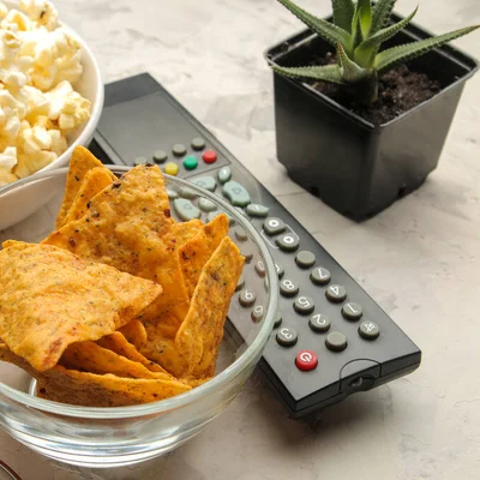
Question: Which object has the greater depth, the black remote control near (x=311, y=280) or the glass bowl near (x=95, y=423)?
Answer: The black remote control lies farther out.

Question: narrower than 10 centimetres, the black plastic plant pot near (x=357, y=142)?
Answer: Yep

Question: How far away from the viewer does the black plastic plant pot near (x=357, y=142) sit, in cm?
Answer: Looks like 58.7 centimetres.

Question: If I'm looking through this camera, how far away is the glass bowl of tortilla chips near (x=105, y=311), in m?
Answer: The glass bowl of tortilla chips near (x=105, y=311) sits about 0.479 metres away.

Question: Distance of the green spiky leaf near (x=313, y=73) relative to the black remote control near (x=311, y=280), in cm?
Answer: That's roughly 9.1 centimetres.

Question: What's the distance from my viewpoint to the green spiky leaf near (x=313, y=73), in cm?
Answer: It's roughly 58.7 centimetres from the lens.

